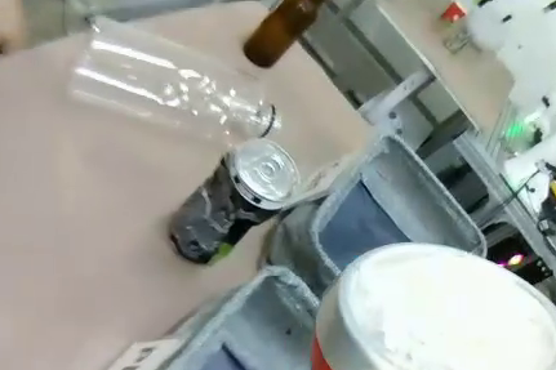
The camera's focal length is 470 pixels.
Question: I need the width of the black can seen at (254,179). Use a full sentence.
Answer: Side to side, the width of the black can seen at (254,179) is about 5.2 cm.

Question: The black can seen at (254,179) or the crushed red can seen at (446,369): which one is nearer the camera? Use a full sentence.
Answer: Depth-wise, of the black can seen at (254,179) and the crushed red can seen at (446,369), the nearer is the crushed red can.

